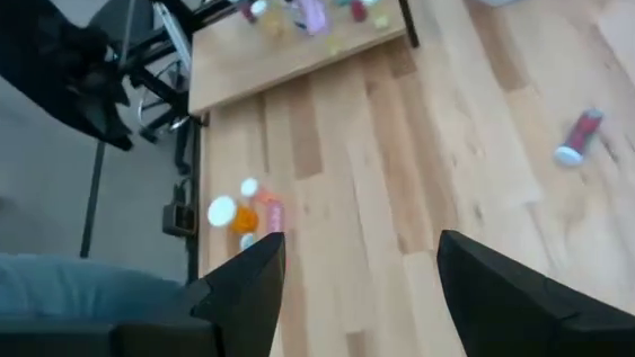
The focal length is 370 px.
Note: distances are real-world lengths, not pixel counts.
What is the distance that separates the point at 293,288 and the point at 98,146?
87.60 inches

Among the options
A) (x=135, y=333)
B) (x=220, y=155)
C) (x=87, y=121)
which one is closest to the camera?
(x=135, y=333)

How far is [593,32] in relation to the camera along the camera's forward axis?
0.446 m

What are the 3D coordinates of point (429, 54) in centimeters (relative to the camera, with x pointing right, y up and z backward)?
(16.7, 18.5, -53.9)

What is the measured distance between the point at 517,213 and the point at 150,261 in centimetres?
171.2

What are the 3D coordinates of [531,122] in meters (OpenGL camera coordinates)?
(0.265, 0.070, -0.440)

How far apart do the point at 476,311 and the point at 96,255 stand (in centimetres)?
222.3

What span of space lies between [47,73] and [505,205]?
166.7 cm

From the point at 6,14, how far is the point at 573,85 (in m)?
1.706

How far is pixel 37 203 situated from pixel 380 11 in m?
2.605

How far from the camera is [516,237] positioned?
40.2 centimetres

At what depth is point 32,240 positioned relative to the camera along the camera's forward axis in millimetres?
2200

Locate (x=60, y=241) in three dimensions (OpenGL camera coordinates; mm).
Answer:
(-1456, -359, -2090)

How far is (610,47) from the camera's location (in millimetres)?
431

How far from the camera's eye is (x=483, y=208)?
0.428 metres

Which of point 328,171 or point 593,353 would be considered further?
point 328,171

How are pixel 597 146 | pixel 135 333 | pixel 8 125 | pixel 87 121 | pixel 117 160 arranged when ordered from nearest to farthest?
pixel 135 333, pixel 597 146, pixel 87 121, pixel 117 160, pixel 8 125

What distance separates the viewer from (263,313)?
0.083m

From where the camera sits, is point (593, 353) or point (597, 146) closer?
point (593, 353)

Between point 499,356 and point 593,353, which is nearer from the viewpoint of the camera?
point 593,353

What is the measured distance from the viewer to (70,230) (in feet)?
6.845

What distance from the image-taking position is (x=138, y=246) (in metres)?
1.813

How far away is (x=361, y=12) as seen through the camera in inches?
21.55
